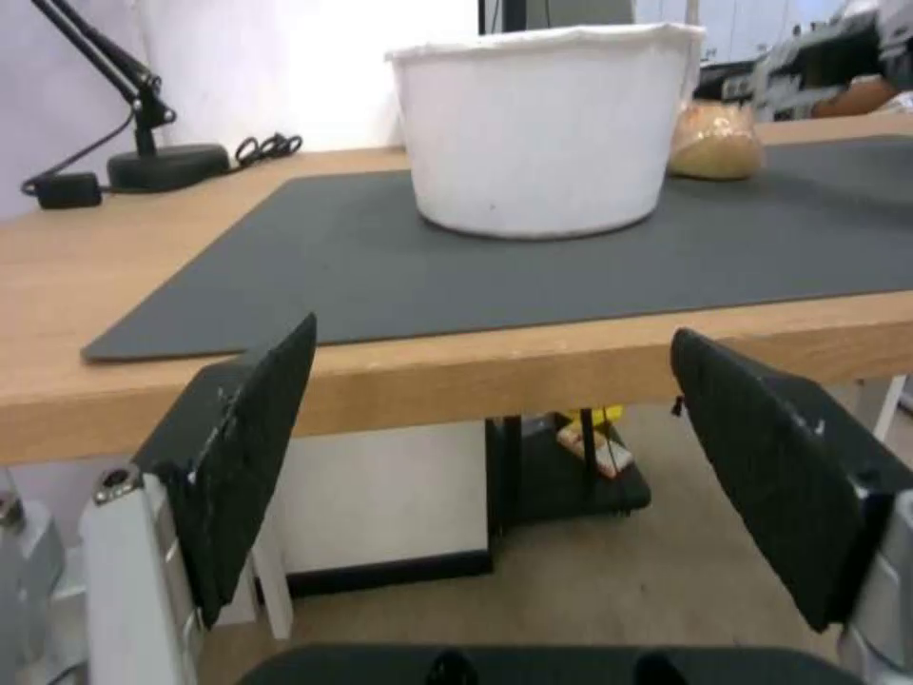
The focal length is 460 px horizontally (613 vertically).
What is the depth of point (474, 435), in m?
1.02
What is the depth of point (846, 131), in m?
0.66
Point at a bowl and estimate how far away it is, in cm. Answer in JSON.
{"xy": [542, 124], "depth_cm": 28.2}
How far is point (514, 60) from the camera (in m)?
0.27
